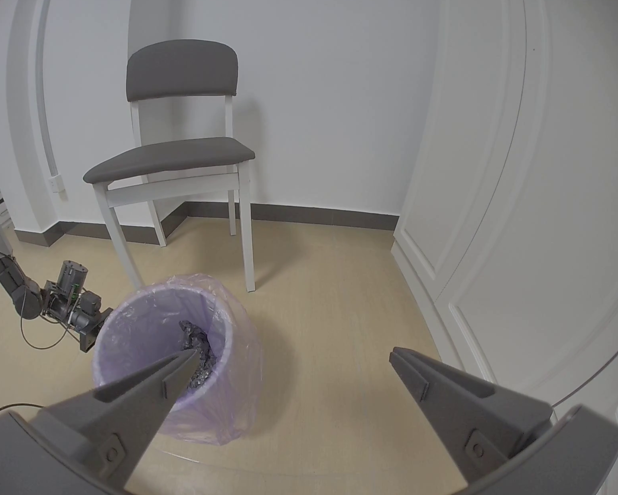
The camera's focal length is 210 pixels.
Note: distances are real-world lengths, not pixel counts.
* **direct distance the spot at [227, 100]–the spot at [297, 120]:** 31 cm.
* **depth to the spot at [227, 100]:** 61 cm.
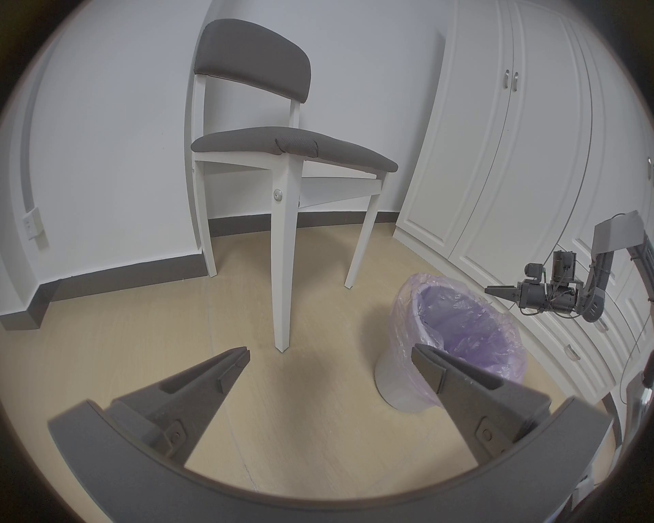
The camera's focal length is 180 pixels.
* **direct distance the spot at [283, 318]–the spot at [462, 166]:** 98 cm.
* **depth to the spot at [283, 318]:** 32 cm.
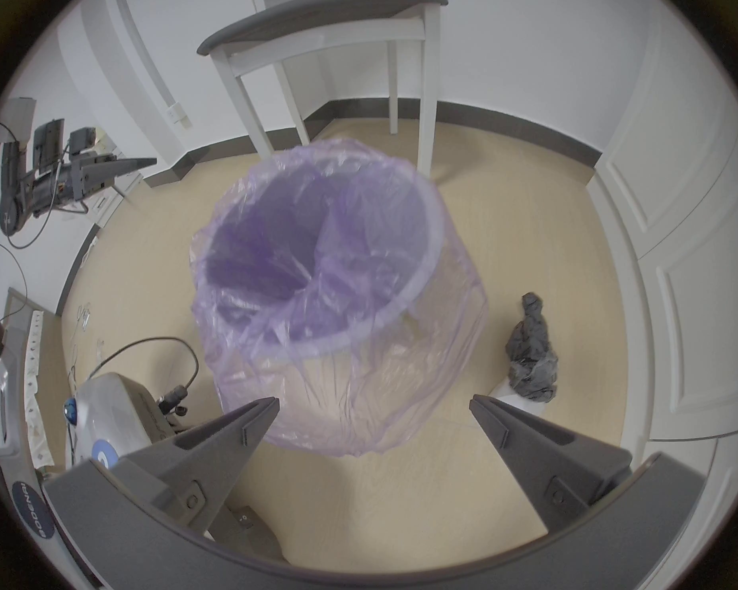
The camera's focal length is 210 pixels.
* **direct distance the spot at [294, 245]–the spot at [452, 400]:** 34 cm.
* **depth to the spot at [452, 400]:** 30 cm.
